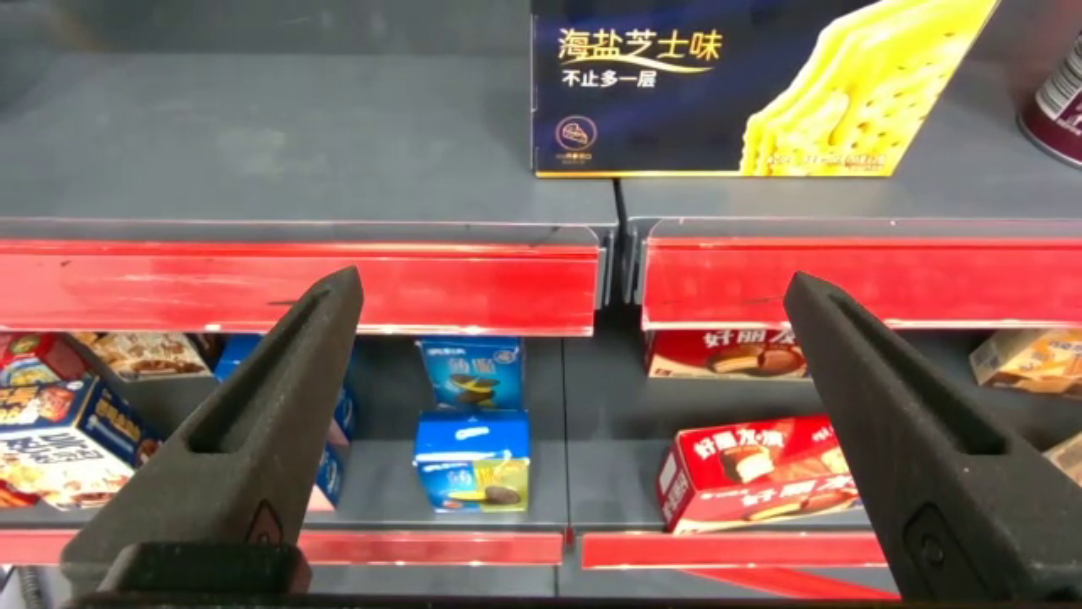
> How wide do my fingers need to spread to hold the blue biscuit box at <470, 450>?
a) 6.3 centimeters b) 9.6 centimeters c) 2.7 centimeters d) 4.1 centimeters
b)
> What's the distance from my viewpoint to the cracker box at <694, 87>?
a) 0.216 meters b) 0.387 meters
a)
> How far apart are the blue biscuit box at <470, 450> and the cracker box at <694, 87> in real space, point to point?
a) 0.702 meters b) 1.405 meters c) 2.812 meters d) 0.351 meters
d)
